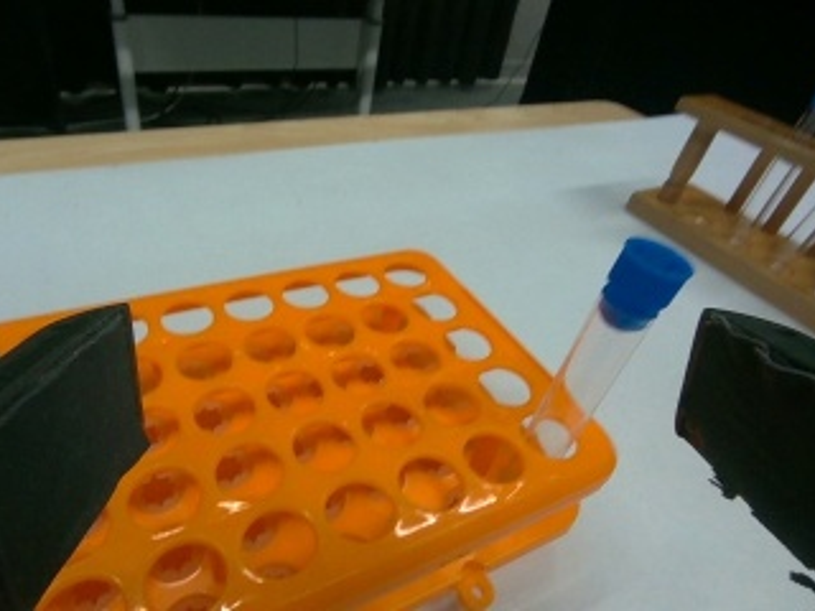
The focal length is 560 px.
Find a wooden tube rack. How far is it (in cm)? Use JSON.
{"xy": [699, 220], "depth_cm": 38.6}
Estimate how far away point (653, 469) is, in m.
0.23
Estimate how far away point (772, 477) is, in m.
0.07
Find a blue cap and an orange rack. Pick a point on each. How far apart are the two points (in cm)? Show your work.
Blue cap: pixel (650, 273), depth ≈ 12.8 cm
Orange rack: pixel (342, 479), depth ≈ 15.2 cm
Offset across the image ≈ 9.1 cm
Depth offset = 15.2 − 12.8 = 2.4 cm
Straight-line distance = √(offset across the image² + depth offset²) = √(9.1² + 2.4²) = 9.4 cm
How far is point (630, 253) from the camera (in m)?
0.13
